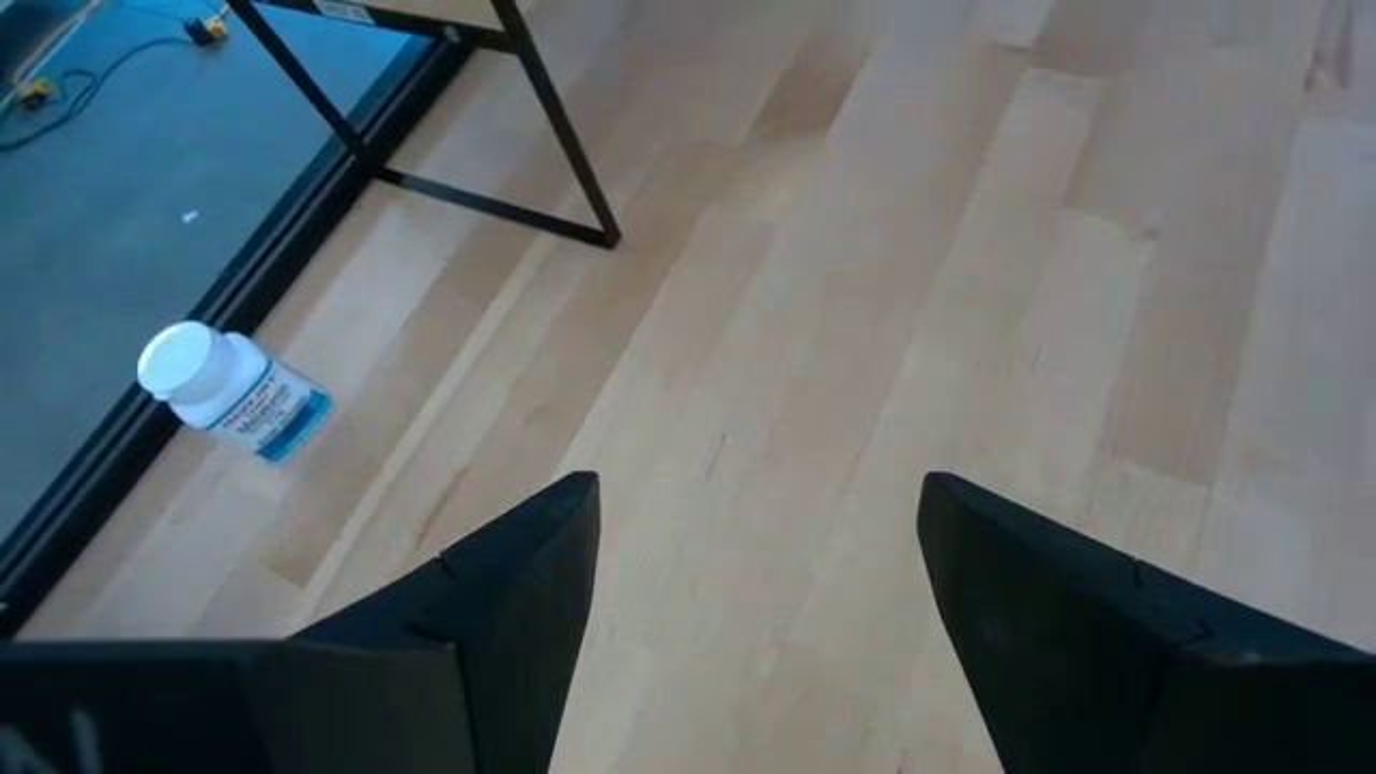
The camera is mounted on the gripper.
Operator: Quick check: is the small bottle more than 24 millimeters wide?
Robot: Yes
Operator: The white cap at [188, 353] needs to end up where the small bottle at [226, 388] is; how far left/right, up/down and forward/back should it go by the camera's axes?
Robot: Right 12 millimeters, down 17 millimeters and forward 10 millimeters
